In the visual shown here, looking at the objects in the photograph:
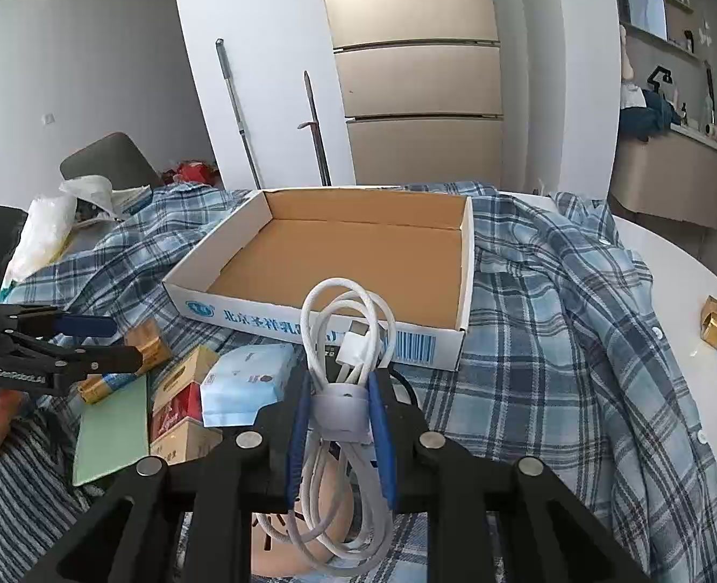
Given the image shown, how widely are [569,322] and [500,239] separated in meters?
0.126

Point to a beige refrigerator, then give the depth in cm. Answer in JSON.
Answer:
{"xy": [422, 78], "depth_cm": 86.2}

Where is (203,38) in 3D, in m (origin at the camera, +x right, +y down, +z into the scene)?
(-0.790, -1.348, 1.222)

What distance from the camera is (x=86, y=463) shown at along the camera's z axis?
139mm

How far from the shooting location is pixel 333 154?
160.0 cm

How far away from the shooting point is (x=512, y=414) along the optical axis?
0.176 m

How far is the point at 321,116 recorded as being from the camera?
1.466 m

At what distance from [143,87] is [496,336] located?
3467 millimetres

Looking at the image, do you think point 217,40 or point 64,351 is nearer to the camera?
point 64,351

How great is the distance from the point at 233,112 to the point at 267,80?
0.274 meters

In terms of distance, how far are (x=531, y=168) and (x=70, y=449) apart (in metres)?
1.726

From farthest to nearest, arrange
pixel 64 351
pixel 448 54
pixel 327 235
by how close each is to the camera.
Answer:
pixel 448 54 > pixel 327 235 > pixel 64 351

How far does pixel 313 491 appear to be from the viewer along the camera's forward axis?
0.113m

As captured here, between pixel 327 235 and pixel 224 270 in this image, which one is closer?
pixel 224 270

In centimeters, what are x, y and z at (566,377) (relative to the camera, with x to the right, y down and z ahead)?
(14.1, 5.7, 18.5)

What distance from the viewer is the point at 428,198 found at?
32.4 cm

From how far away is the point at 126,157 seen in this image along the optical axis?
82.9 centimetres

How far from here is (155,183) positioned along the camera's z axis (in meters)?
0.984
